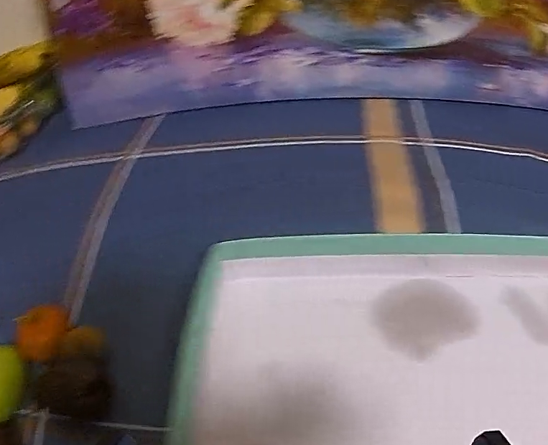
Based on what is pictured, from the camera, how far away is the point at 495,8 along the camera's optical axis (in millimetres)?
318

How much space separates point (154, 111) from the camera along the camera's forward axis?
41.1 cm

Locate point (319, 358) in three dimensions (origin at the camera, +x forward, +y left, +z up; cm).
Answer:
(21.3, -2.3, -6.8)

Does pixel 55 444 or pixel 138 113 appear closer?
pixel 55 444

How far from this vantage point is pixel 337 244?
0.234 m

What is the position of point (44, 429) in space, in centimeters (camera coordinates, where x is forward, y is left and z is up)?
(20.3, 13.3, -10.9)

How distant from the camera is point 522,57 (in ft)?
1.104

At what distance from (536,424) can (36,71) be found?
517mm

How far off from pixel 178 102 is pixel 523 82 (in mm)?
321

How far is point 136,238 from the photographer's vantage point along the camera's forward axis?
29.1 centimetres

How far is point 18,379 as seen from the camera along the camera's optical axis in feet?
0.682

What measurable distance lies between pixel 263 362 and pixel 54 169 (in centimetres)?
28.8

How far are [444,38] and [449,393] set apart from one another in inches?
11.71

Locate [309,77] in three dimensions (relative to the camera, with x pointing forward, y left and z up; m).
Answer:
(0.380, -0.030, 0.132)

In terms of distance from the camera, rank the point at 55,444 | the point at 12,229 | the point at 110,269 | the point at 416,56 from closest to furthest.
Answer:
the point at 55,444
the point at 110,269
the point at 12,229
the point at 416,56

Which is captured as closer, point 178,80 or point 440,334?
point 440,334

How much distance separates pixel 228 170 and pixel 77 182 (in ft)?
0.448

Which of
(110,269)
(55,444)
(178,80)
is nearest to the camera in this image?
(55,444)

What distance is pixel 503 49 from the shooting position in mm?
337

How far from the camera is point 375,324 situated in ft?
0.729

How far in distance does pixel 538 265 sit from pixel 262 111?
0.855ft

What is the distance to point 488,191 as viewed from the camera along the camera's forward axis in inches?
11.00

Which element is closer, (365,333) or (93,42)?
(365,333)
